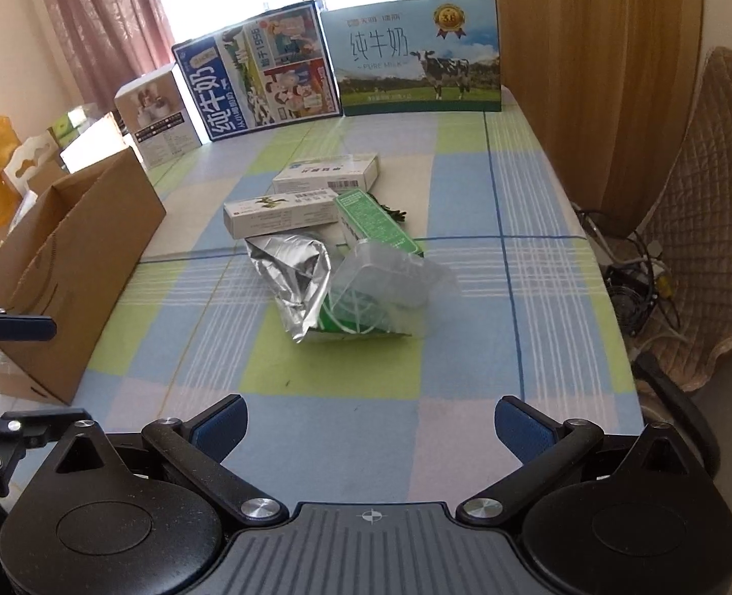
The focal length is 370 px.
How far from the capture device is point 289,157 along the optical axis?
0.55 metres

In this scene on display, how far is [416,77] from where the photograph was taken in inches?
20.91

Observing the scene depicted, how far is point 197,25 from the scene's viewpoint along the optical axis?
4.240 feet

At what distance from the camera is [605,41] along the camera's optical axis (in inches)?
19.68

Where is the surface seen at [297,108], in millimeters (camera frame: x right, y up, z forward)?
(-122, 338, 615)

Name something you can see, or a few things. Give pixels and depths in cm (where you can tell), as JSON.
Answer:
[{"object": "clear plastic cup", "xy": [388, 280]}, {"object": "open cardboard box", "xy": [68, 260], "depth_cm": 32.7}, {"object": "green box", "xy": [377, 222], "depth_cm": 31.4}]

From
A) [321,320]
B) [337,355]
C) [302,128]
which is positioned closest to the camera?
[321,320]

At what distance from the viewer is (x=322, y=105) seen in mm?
608

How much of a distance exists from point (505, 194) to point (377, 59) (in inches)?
12.67

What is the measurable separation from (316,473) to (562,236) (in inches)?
12.18

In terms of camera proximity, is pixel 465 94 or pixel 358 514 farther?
pixel 465 94

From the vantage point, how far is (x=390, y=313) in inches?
10.90

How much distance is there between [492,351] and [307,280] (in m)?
0.16

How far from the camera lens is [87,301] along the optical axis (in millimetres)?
356

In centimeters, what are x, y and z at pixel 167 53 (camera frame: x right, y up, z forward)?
(-87.9, 108.6, 125.8)

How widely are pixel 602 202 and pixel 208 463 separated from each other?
0.97 meters

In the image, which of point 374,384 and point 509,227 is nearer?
point 374,384

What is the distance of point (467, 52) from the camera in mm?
474
